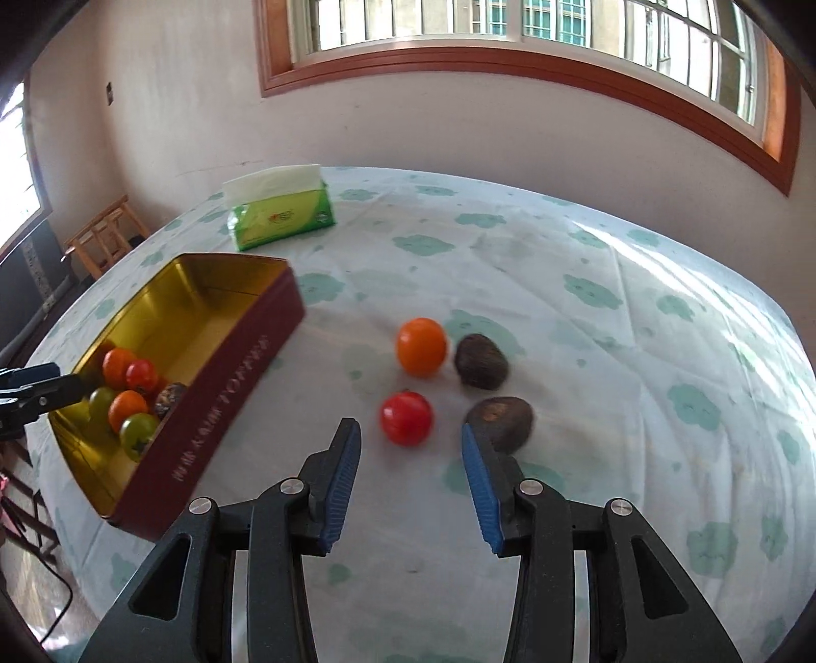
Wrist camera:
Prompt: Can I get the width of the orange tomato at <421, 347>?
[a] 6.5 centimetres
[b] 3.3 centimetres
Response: [b] 3.3 centimetres

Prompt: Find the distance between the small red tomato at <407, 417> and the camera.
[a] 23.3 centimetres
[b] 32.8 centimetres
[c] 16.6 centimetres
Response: [c] 16.6 centimetres

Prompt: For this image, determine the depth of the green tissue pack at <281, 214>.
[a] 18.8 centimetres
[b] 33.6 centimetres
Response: [b] 33.6 centimetres

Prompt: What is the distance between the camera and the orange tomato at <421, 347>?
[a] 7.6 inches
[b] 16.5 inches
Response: [a] 7.6 inches

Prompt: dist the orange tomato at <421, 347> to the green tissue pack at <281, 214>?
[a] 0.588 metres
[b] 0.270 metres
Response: [b] 0.270 metres

